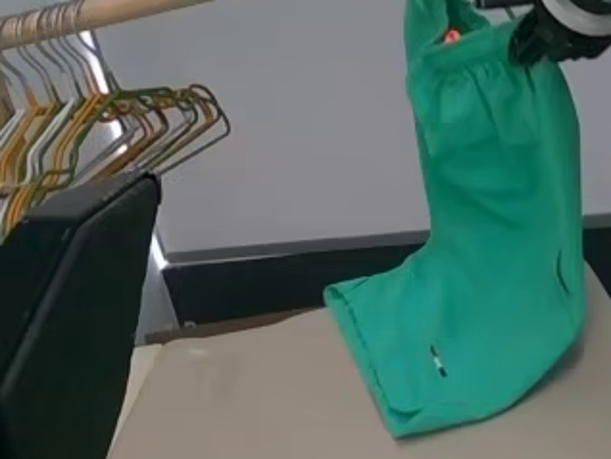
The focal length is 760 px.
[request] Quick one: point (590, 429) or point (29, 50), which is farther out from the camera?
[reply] point (29, 50)
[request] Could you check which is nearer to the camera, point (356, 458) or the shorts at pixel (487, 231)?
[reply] point (356, 458)
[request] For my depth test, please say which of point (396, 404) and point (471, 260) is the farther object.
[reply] point (471, 260)
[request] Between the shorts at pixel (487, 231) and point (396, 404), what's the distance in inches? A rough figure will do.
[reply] 7
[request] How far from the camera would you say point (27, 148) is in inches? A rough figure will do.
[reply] 26
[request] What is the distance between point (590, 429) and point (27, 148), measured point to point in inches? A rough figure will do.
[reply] 20
